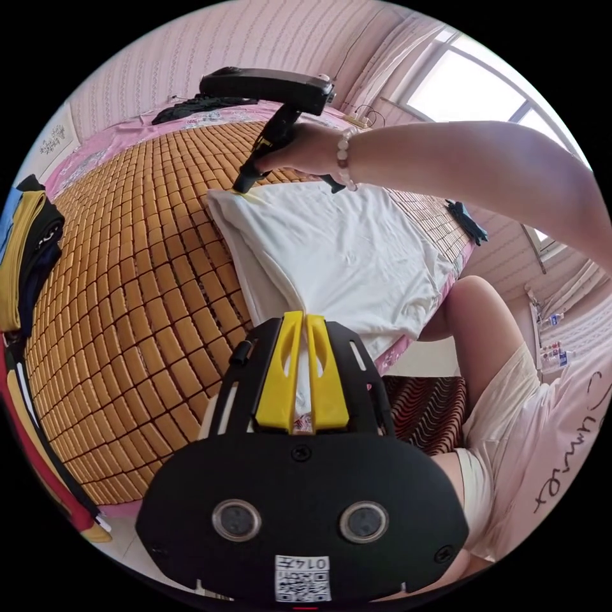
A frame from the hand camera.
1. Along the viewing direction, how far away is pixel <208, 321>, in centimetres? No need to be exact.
20
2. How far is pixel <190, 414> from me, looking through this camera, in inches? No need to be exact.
6
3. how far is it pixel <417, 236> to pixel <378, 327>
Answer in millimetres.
331
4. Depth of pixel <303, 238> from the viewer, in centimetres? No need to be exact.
28
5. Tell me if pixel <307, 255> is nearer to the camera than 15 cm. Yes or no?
No
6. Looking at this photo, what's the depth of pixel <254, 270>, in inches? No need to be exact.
9
